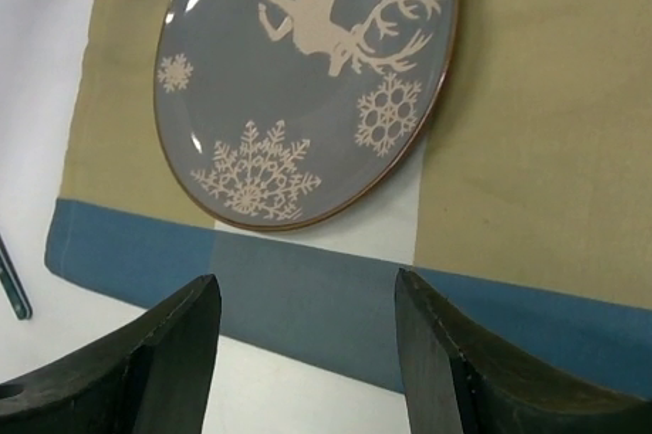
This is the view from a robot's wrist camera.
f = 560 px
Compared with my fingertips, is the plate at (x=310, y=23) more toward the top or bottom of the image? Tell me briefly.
The plate at (x=310, y=23) is closer to the top edge than the fingertips.
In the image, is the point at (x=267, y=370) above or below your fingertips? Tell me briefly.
In the image, the point at (x=267, y=370) is below the fingertips.
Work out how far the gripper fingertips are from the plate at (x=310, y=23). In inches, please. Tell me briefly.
8.2 in from the fingertips.
